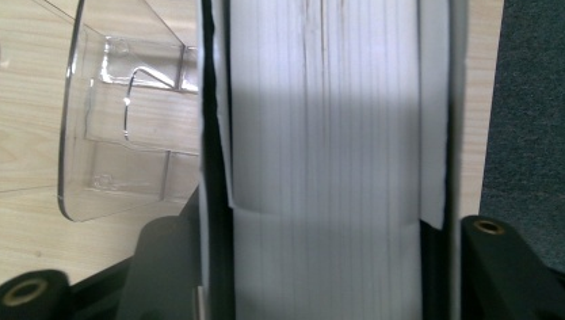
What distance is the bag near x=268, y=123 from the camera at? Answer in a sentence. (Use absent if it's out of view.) absent
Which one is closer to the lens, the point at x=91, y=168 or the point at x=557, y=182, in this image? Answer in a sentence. It's the point at x=91, y=168.
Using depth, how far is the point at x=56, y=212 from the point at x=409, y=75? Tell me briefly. Straight line: 0.326 m.
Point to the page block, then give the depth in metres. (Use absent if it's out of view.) x=325, y=132, 0.066 m
